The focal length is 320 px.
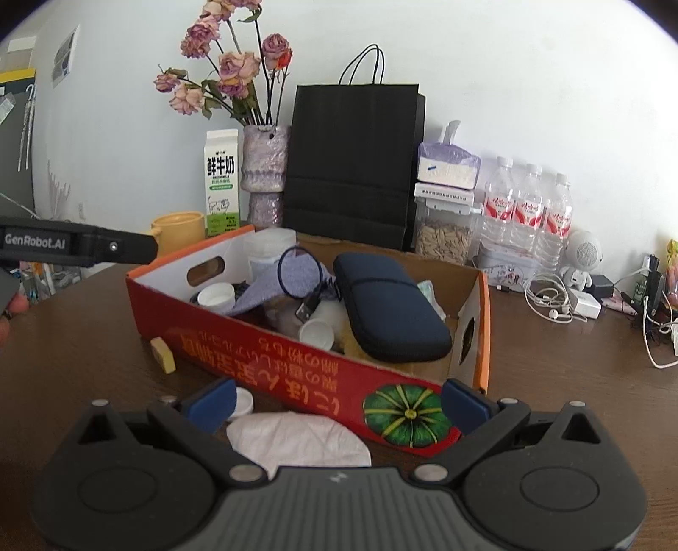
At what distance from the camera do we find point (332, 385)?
7.91 inches

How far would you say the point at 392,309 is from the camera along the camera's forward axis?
22.2 cm

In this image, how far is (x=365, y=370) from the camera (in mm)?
183

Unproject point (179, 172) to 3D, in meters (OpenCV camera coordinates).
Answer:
(-0.507, -0.422, 0.834)

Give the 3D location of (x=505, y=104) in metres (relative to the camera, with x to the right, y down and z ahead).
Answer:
(0.328, -0.400, 0.466)

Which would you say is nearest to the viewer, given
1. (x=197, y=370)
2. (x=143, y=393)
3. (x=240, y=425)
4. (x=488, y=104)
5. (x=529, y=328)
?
(x=240, y=425)

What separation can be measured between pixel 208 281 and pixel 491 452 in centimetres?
37.5

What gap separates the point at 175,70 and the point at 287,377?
75.9 cm

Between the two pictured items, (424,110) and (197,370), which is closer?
(197,370)

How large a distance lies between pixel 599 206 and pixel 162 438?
2.458 feet

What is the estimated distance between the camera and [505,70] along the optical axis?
0.431 meters

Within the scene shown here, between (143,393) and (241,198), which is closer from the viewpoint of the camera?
(143,393)

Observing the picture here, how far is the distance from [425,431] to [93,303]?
1.477 ft

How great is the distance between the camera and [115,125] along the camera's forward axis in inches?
33.98

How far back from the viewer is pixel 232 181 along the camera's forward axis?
1.984ft

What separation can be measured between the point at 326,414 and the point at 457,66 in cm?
66.4

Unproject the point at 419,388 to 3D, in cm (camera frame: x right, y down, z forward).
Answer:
(4.6, 4.7, 17.4)

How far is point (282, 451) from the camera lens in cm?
18.7

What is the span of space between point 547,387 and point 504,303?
0.657 feet

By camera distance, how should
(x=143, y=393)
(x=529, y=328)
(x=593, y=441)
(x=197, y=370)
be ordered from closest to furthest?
1. (x=593, y=441)
2. (x=143, y=393)
3. (x=197, y=370)
4. (x=529, y=328)

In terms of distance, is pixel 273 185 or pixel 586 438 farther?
pixel 273 185

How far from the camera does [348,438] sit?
0.661ft

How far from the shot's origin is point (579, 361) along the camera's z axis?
12.22 inches
